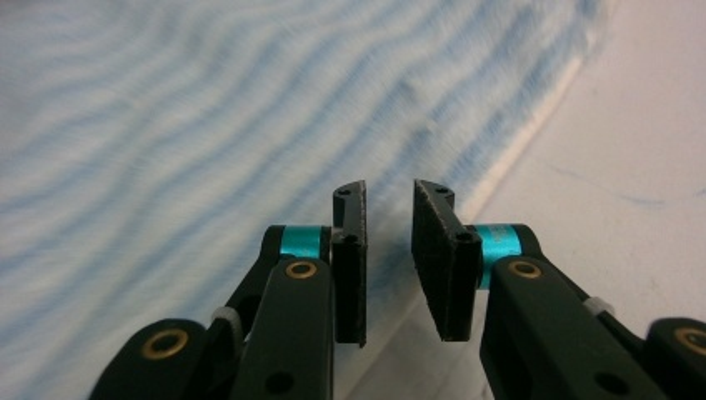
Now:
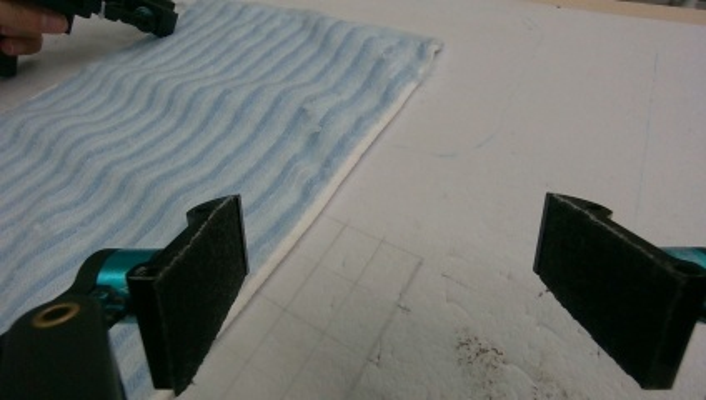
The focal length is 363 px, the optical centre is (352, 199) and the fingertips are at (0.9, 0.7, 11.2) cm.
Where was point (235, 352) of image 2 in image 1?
out of view
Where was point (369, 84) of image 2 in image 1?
[505, 51]
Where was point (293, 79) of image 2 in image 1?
[385, 25]
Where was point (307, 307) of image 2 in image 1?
out of view
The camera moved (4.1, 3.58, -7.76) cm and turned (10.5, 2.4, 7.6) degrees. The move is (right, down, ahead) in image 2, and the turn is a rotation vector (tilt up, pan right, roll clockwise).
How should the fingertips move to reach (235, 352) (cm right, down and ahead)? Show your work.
Same point in image 1: out of view, so can't triangulate
Depth: about 13.9 cm
Right of the camera = (x - centre x) * depth / focal length = (235 - 352) * 13.9 / 363 = -4.5 cm
Down from the camera = (y - centre y) * depth / focal length = (352 - 199) * 13.9 / 363 = 5.9 cm
Offset = (right, down, depth) - fingertips = (-4.5, 5.9, 13.9) - (0.9, 0.7, 11.2) = (-5.4, 5.2, 2.7) cm
If I closed now, would that point be between the fingertips? no
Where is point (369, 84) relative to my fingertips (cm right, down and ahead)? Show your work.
Same point in image 1: (505, 51)
Lens distortion: small
With the camera's turn undone = (505, 51) rotated by (-10.5, -2.4, -7.6) degrees = (464, 109)
Disparity in x = 464 - 369 = 95 px
Pixels from centre = 464 - 352 = 112 px
Depth = (focal length * move right - pixels from centre * move ahead) / disparity = (363 * 4.1 - 112 * (-7.76)) / 95 = (1488.3 - (-869.12)) / 95 = 2357.42 / 95 = 24.8 cm
Right of the camera = (x - centre x) * depth / focal length = (369 - 352) * 24.8 / 363 = 1.2 cm
Down from the camera = (y - centre y) * depth / focal length = (84 - 199) * 24.8 / 363 = -7.9 cm
Offset = (right, down, depth) - fingertips = (1.2, -7.9, 24.8) - (0.9, 0.7, 11.2) = (0.3, -8.6, 13.6) cm
If I closed now, would that point be between the fingertips? no
